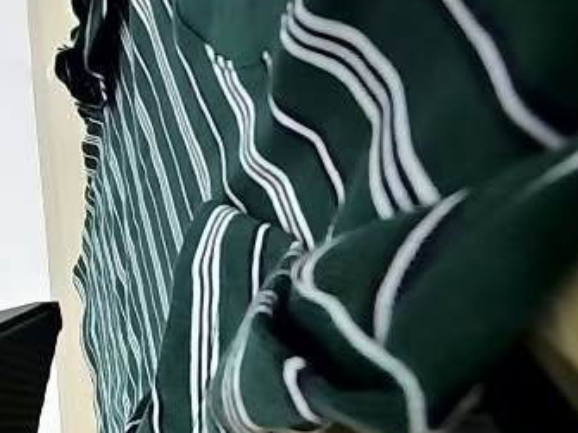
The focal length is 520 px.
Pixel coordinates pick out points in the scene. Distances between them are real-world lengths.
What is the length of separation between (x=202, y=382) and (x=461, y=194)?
9.6 cm

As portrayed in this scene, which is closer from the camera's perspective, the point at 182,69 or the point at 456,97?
the point at 456,97

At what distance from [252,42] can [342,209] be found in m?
0.06

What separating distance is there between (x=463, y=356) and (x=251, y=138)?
0.07 m

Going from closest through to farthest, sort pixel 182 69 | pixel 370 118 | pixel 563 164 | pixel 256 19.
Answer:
pixel 563 164 < pixel 370 118 < pixel 256 19 < pixel 182 69

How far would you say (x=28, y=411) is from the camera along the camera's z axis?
0.251 feet

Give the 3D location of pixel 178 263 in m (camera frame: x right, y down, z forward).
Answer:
(-0.033, 0.014, 0.152)

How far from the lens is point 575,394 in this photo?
0.07 metres

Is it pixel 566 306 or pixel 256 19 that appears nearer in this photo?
pixel 566 306

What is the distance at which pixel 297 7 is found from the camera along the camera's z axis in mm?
94

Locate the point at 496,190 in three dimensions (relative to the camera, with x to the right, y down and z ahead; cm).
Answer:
(2.3, -0.3, 6.6)

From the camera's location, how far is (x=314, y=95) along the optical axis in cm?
9.8

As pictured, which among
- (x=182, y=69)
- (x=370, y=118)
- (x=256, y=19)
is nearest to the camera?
(x=370, y=118)

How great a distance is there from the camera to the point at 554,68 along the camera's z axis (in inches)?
2.69

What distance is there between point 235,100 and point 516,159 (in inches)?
3.21

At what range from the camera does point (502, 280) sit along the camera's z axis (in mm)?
65

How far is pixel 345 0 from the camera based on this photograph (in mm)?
87

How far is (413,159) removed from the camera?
7.8 centimetres

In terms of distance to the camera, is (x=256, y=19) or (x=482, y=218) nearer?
(x=482, y=218)

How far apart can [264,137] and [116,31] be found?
19.4 centimetres

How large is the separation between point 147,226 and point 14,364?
6.32 inches

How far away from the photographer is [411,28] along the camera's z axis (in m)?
0.08

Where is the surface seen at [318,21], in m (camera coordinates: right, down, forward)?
(0.004, -0.032, 0.092)
